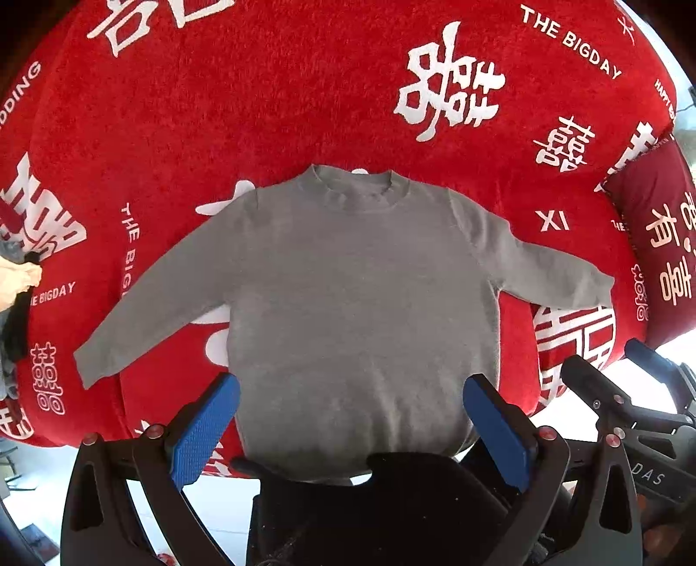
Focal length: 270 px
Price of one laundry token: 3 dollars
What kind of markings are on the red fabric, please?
White Chinese characters and English lettering
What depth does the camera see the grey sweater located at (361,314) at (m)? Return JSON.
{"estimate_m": 0.376}
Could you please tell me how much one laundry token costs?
One laundry token costs 3 dollars.
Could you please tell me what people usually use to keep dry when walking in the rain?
An umbrella or a raincoat
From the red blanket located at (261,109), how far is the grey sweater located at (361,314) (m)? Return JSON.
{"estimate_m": 0.327}
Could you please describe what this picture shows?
A grey long-sleeved sweater is laid out on a red blanket with white lettering, with black gripper jaws that have blue pads in the foreground.
